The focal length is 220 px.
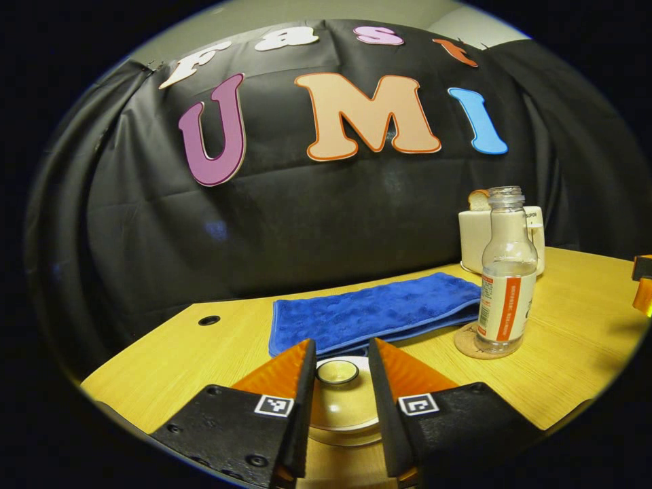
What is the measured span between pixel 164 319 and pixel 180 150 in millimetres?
558

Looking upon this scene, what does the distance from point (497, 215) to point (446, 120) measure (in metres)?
0.509

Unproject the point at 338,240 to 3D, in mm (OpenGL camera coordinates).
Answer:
(29, 12, -509)

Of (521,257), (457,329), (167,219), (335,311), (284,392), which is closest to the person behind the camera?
(284,392)

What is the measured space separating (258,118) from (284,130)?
8.8 centimetres

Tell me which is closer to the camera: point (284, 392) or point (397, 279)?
point (284, 392)

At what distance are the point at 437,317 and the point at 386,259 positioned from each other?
311 millimetres

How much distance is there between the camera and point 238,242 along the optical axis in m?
0.505

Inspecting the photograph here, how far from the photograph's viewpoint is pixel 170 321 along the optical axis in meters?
0.401

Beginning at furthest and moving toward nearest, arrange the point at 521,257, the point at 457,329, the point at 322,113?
the point at 322,113 > the point at 457,329 > the point at 521,257

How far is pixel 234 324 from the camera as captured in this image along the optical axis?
373 millimetres

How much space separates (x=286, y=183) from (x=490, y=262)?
44.3cm

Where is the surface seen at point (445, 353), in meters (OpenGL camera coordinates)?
(0.130, -0.137, -0.185)

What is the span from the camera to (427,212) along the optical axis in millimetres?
494

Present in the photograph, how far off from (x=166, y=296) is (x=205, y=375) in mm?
434

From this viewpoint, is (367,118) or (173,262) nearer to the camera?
(367,118)

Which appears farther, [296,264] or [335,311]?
[296,264]

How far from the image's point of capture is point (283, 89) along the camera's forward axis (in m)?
0.436

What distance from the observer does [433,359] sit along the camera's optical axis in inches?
7.12

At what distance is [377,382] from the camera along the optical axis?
8.9 cm

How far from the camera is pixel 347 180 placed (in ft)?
1.580

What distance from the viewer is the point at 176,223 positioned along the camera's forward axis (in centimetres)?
49.0

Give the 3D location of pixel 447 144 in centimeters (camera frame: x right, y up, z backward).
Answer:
(32.1, 31.3, -46.3)
